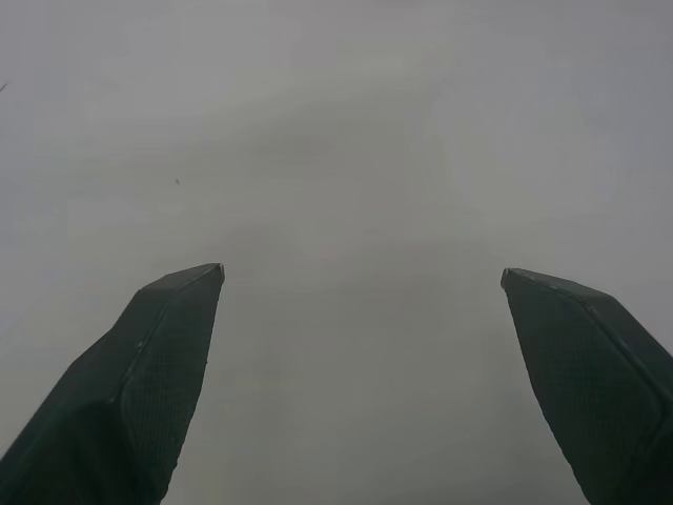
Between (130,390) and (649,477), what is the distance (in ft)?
0.243

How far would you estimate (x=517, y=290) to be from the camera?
91 mm

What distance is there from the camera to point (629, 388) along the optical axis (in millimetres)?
60

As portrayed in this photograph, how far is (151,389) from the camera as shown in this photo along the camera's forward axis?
0.208 ft

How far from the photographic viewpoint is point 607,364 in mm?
64

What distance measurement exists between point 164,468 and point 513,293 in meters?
0.077

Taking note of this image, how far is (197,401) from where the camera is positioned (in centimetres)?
8.2

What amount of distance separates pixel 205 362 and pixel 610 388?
0.245 feet

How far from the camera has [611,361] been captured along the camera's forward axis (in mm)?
63

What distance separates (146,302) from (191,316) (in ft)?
0.033

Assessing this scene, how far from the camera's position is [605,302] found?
0.071m

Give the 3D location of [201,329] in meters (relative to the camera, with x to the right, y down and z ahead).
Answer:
(-0.028, 0.016, 0.085)

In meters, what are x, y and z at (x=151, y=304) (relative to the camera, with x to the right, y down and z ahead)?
(-0.031, 0.009, 0.070)

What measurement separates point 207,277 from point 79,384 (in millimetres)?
36

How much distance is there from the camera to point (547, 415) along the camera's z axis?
7.8cm

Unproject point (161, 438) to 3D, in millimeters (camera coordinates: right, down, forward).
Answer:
(-28, 30, 66)

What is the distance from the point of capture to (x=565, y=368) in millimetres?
74
